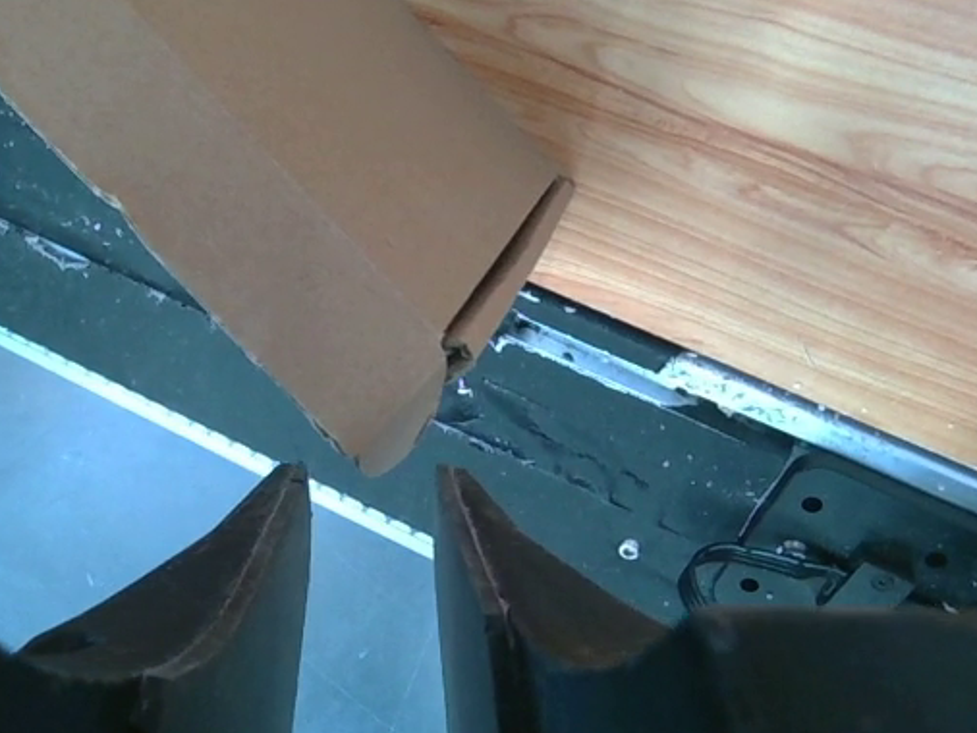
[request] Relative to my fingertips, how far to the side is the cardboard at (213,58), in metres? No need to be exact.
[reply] 0.02 metres to the left.
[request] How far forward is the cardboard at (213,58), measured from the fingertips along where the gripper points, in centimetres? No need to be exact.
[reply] 6 centimetres.
